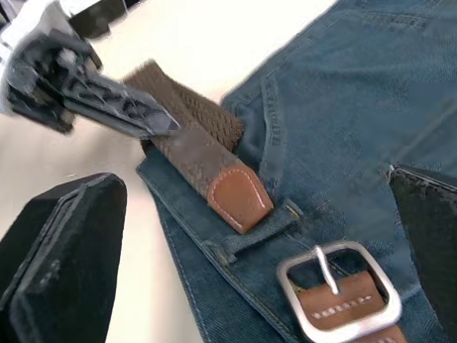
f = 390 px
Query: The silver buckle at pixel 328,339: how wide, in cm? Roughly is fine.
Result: About 4 cm, judging by the image.
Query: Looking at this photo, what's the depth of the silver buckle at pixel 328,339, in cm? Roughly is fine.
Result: That's 14 cm.
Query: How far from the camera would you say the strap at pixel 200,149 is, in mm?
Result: The depth is 238 mm.
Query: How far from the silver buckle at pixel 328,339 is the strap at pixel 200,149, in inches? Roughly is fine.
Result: roughly 5 in
